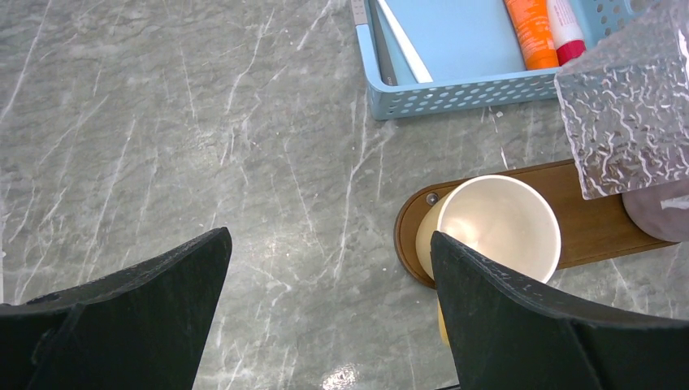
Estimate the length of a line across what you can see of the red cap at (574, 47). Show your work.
Actual size ≈ 2.9 cm
Endpoints: (558, 57), (584, 43)
Apparent size = √((584 − 558)² + (57 − 43)²) = 30 px
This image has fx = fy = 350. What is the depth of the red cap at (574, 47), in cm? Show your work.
Distance from the camera = focal length × actual size / apparent size = 350 × 2.9 / 30 = 33.8 cm
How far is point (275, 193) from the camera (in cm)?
35.2
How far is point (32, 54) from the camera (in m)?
0.366
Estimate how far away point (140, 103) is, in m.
0.362
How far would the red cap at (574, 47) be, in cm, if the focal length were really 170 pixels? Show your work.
Distance from the camera = focal length × actual size / apparent size = 170 × 2.9 / 30 = 16.4 cm
